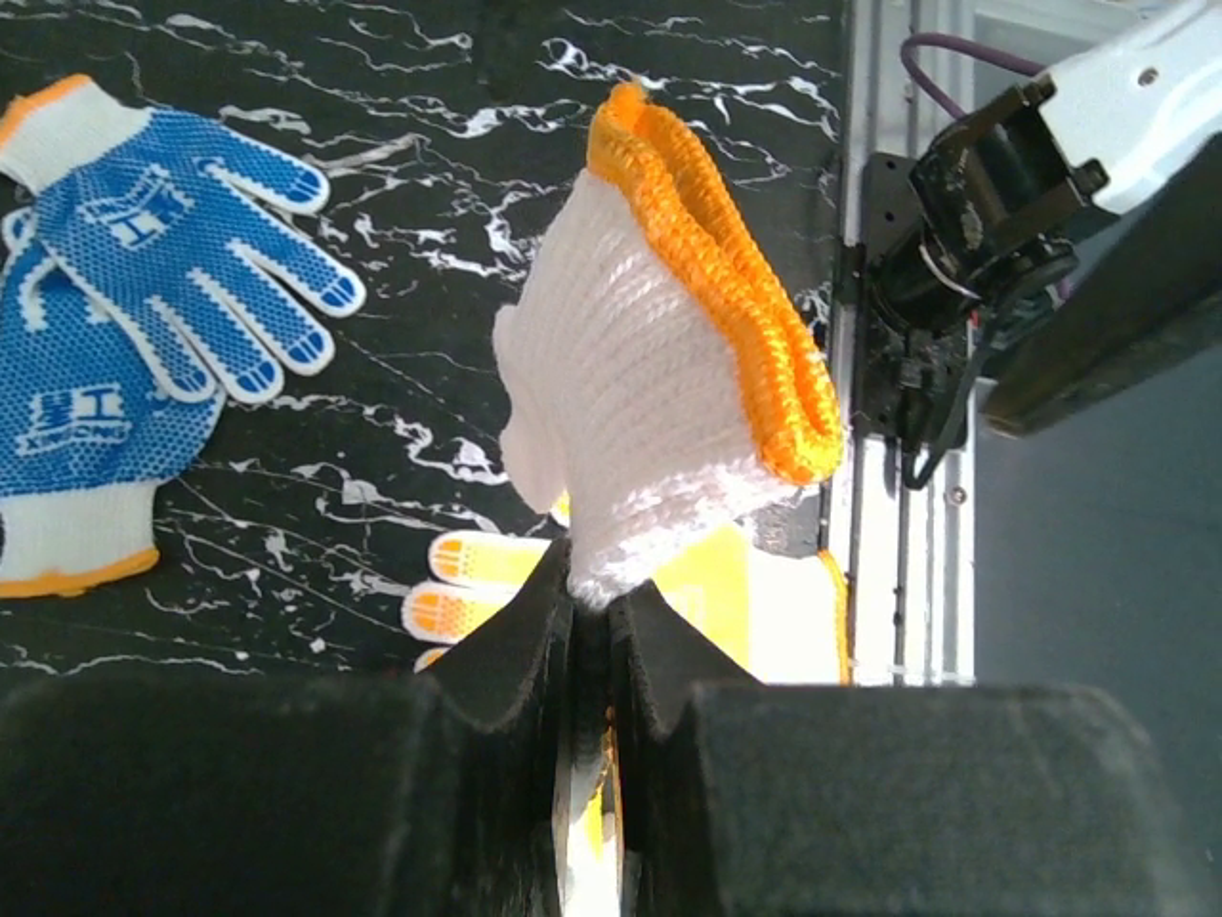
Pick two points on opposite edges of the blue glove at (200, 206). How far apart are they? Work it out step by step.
Real span: about 13.2 cm
Opposite edges: (93, 299), (270, 147)
Apparent span = sqrt((270 - 93)^2 + (299 - 147)^2) = 233 px
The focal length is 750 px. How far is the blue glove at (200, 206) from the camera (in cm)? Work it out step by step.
Depth = focal length * real span / apparent span = 750 * 13.2 / 233 = 42.5 cm
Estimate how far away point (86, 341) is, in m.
0.380
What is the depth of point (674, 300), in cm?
10.7
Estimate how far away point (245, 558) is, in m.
0.379
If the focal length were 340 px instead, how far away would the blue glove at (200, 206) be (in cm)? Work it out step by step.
Depth = focal length * real span / apparent span = 340 * 13.2 / 233 = 19.3 cm
